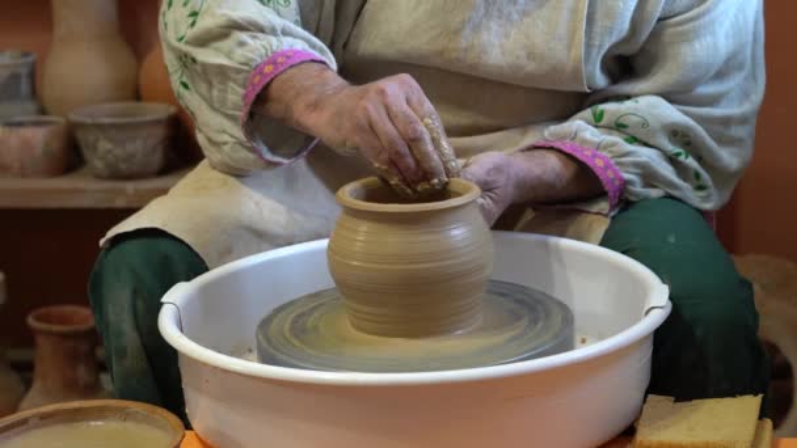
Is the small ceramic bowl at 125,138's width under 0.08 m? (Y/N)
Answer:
N
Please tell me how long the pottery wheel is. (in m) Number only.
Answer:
0.29
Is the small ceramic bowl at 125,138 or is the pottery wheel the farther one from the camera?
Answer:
small ceramic bowl
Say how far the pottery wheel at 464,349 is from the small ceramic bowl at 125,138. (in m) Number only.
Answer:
1.00
